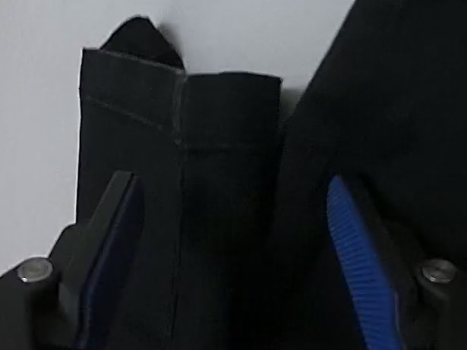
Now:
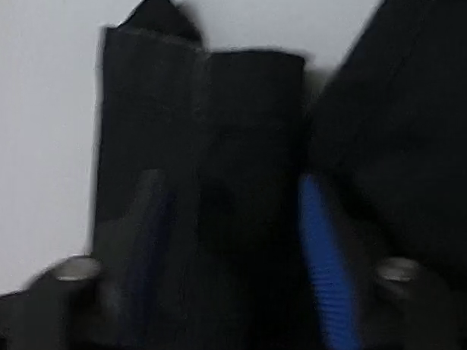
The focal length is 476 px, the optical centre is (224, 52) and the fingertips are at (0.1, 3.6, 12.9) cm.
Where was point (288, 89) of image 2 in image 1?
[262, 109]
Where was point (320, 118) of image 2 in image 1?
[291, 135]
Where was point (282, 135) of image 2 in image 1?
[256, 155]
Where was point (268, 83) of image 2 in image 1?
[243, 103]
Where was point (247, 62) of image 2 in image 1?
[224, 84]
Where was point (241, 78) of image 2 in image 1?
[218, 100]
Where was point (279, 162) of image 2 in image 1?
[253, 181]
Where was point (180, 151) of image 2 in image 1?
[160, 170]
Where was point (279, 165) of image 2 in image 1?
[252, 183]
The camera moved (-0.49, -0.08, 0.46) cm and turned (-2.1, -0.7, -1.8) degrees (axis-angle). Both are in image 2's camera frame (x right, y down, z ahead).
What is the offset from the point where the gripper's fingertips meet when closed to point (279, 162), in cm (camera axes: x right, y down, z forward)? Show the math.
Same point in image 1: (253, 181)
Lens distortion: too large to triangulate
Estimated depth ≈ 13.6 cm
Right of the camera = (x - centre x) · depth / focal length = (279 - 224) · 13.6 / 476 = 1.6 cm
Down from the camera = (y - centre y) · depth / focal length = (162 - 52) · 13.6 / 476 = 3.1 cm
From the fingertips = (right, down, depth) - fingertips = (1.6, 3.1, 13.6) - (0.1, 3.6, 12.9) = (1.5, -0.5, 0.7) cm
Would closing now pinch that exact spot? maybe
